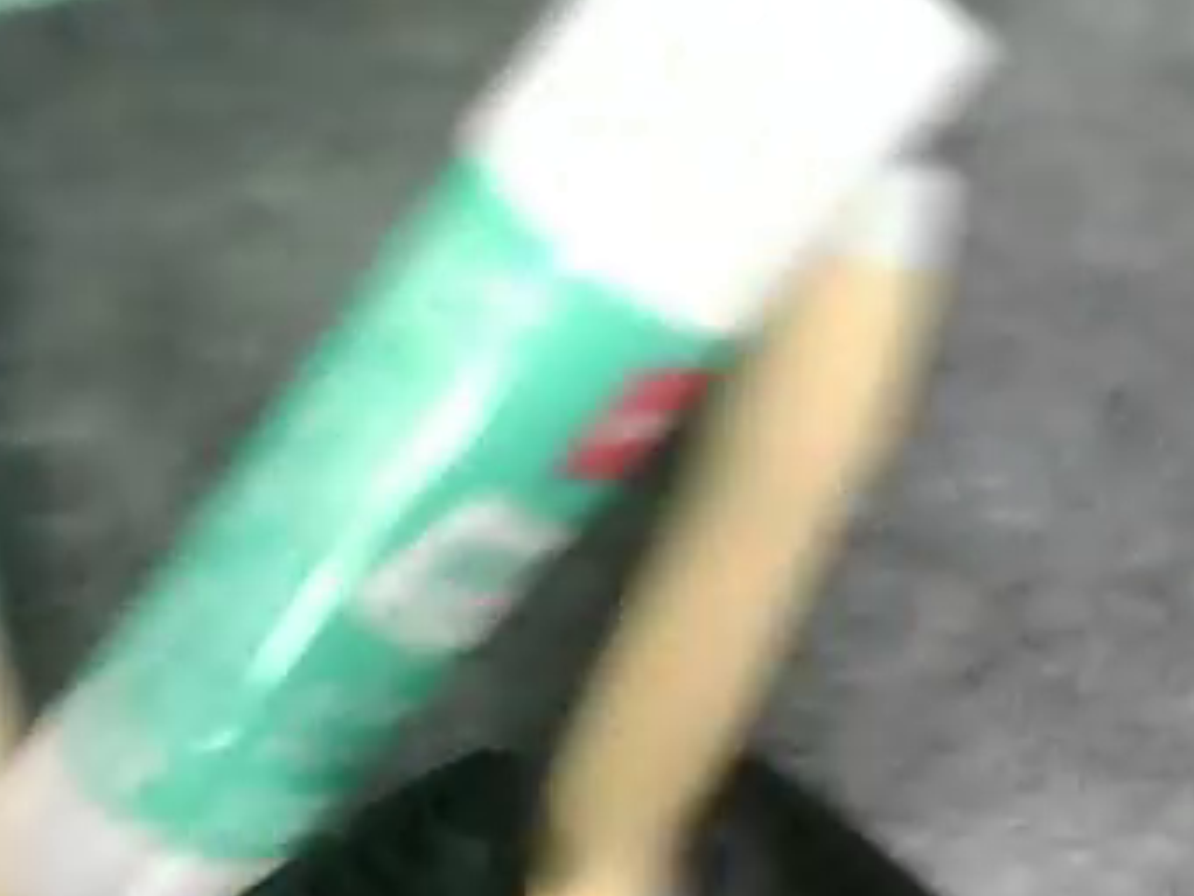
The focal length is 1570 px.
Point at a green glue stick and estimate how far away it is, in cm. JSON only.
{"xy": [744, 50], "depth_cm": 9.1}
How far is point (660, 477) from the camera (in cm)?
11.7
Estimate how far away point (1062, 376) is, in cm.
11.2
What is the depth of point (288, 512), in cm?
10.5
